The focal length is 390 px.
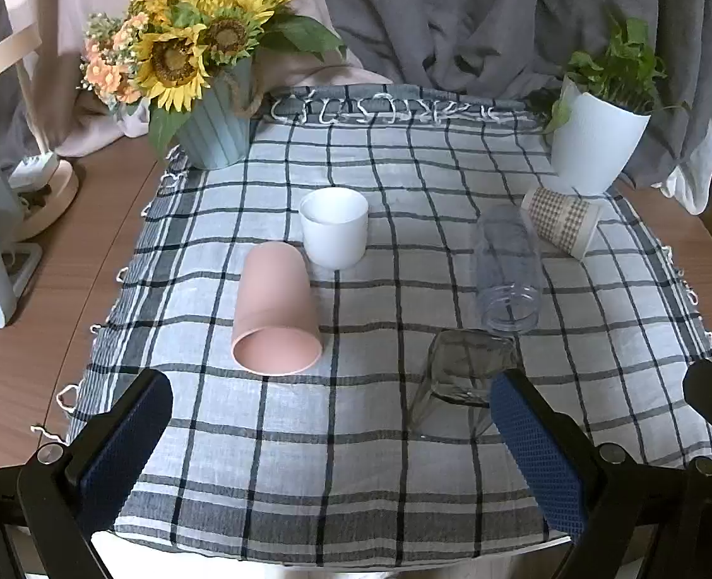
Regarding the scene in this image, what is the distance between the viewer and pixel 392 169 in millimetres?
518

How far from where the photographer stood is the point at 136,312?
0.37 m

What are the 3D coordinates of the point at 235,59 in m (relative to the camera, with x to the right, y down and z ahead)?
(-0.120, -0.234, 0.331)

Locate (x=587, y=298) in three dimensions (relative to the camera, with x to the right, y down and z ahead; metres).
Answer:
(0.267, 0.015, 0.391)

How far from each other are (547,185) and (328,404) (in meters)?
0.44

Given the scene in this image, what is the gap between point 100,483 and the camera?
6.2 centimetres

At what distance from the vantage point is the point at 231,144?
0.50m

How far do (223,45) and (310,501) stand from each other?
0.43 meters

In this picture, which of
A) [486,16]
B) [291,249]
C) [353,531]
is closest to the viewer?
[353,531]

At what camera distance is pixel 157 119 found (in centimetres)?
37.5

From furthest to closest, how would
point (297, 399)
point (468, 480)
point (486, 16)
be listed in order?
point (486, 16)
point (297, 399)
point (468, 480)

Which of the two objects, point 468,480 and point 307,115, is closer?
point 468,480

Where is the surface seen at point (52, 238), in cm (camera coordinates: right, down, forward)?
(-44.7, -6.7, 44.2)

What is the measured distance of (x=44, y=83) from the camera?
457 mm

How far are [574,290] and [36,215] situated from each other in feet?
2.41

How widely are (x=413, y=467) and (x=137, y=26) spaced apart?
1.639ft

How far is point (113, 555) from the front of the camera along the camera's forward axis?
0.23 metres

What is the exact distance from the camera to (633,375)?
33.1 cm

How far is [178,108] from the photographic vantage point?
0.35 m

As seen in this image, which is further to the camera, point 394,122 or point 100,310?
point 394,122

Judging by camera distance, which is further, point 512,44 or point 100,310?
point 512,44

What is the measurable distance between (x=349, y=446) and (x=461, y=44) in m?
0.58

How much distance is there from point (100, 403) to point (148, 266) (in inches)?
6.73
